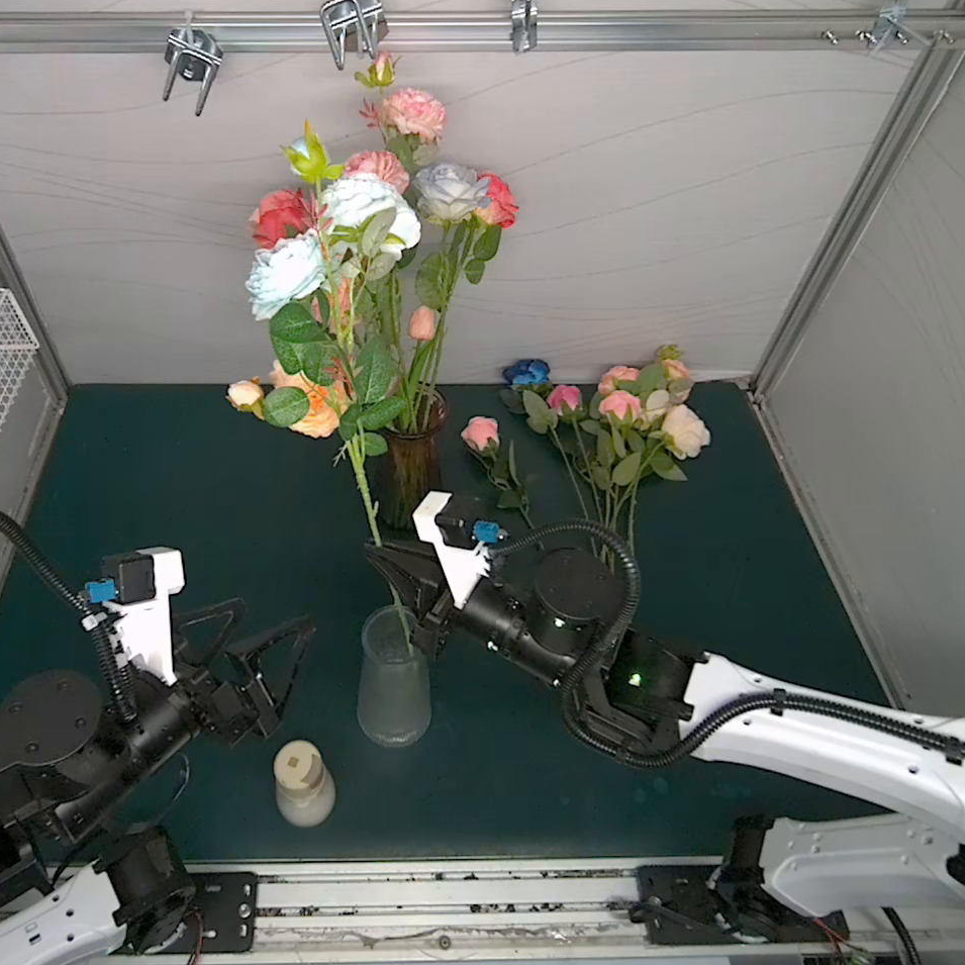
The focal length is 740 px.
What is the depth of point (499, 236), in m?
0.939
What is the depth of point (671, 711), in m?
0.527
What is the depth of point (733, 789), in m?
0.833
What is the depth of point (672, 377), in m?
1.198
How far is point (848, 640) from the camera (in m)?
0.961
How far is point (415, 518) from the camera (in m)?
0.567
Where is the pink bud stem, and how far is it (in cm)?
(420, 320), 90.2 cm
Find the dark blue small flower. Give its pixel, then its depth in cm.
(525, 371), 120.2 cm
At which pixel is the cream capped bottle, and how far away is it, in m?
(306, 788), 0.736 m
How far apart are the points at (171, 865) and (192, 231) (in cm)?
79.5
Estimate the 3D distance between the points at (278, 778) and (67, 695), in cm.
36.0
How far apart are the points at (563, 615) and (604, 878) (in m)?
0.449
